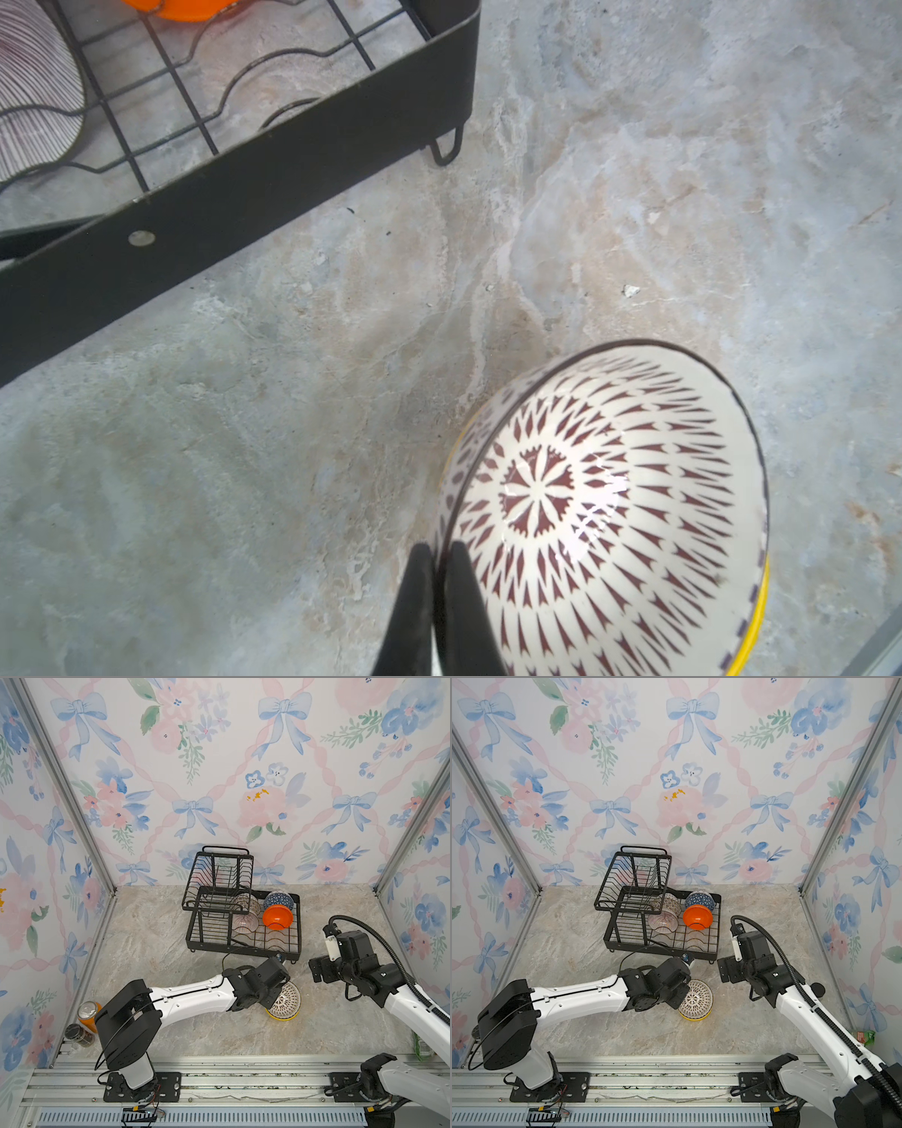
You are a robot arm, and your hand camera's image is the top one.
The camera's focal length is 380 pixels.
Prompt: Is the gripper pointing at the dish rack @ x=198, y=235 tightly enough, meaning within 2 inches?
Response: No

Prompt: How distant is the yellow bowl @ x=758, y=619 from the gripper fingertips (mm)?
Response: About 106 millimetres

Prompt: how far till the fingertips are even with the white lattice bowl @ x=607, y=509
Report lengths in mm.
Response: About 40 millimetres

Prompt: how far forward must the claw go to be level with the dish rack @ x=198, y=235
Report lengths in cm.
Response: About 9.9 centimetres

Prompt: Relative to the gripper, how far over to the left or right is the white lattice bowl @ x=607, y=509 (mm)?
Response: Right 66 millimetres

